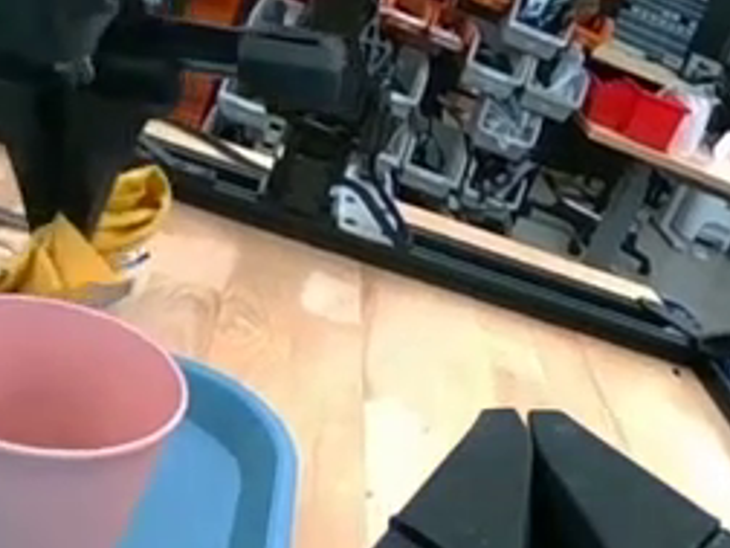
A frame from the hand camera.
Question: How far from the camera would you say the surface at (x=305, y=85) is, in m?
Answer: Roughly 0.304 m.

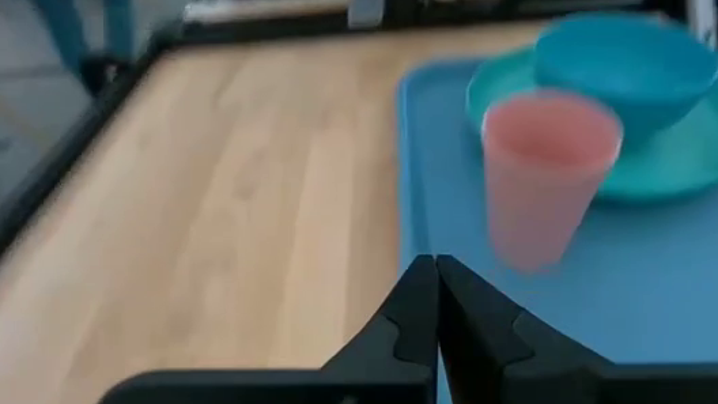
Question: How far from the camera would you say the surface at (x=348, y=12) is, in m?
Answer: Roughly 0.675 m.

